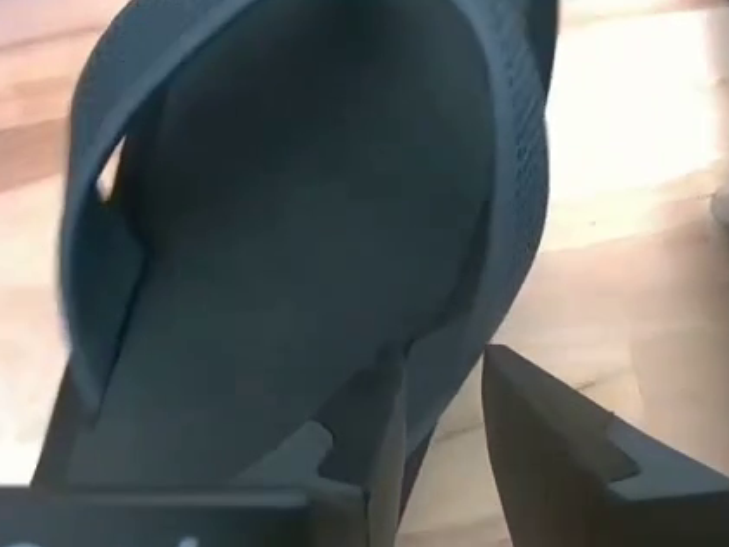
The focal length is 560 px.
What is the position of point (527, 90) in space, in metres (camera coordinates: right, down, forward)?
(0.034, -0.038, 0.113)

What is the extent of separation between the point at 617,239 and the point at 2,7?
0.676 ft

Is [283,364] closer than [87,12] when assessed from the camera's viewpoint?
Yes

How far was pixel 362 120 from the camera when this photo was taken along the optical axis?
0.155m

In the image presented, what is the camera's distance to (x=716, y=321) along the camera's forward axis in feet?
0.509

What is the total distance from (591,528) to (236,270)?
114mm

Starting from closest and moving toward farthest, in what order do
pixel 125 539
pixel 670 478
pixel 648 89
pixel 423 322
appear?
pixel 125 539 → pixel 670 478 → pixel 423 322 → pixel 648 89

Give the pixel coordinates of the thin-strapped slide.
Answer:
[298,212]

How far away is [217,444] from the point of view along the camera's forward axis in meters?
0.147

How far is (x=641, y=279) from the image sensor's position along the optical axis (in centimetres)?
15.8

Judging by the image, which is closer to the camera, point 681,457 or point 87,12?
point 681,457

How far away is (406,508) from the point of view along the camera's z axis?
155 mm

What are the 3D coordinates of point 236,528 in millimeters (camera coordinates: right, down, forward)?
(-8, 16, 35)

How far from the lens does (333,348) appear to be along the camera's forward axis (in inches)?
5.80

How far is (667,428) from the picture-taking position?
0.500 feet

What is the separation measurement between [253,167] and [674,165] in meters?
0.124

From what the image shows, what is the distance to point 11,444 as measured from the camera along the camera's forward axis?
16.5cm

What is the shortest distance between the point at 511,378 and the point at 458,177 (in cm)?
7.7
